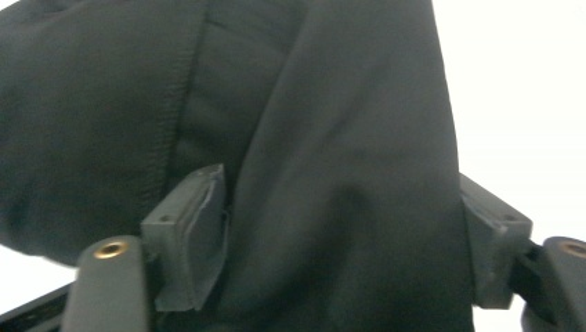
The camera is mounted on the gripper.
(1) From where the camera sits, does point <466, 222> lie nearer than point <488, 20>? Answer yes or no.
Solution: yes
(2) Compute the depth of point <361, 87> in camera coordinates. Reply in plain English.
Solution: 8.8 centimeters or so.
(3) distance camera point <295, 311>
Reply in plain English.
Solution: Somewhere near 8.1 centimeters.
